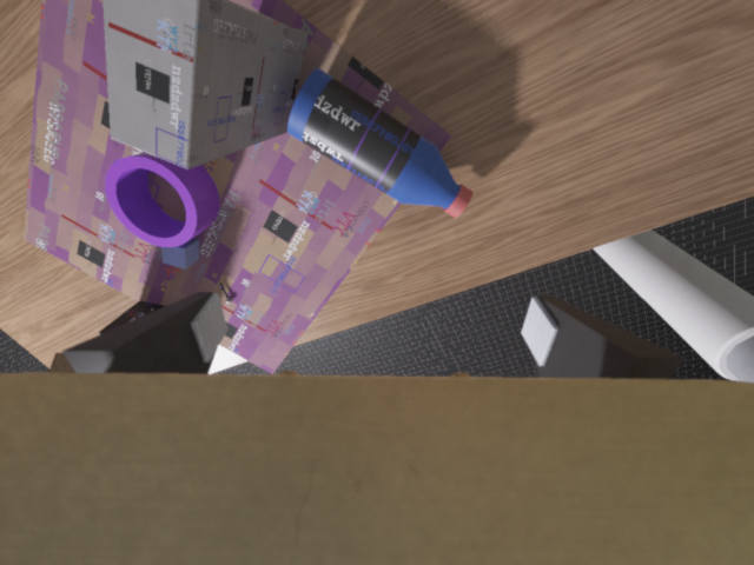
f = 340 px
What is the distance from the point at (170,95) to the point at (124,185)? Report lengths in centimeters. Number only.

24

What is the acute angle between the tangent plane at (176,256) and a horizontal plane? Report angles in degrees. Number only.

0

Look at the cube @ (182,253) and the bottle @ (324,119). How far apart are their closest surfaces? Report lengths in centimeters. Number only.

20

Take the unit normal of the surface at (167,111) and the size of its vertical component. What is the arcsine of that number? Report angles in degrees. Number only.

90

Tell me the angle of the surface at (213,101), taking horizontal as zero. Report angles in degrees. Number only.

90

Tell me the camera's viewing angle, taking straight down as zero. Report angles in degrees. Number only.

31

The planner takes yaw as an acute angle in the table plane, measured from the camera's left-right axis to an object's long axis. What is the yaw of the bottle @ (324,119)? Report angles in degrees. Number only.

30

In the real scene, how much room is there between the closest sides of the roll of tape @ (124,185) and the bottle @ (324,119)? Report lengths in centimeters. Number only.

12

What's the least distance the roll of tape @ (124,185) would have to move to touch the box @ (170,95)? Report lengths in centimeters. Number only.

8

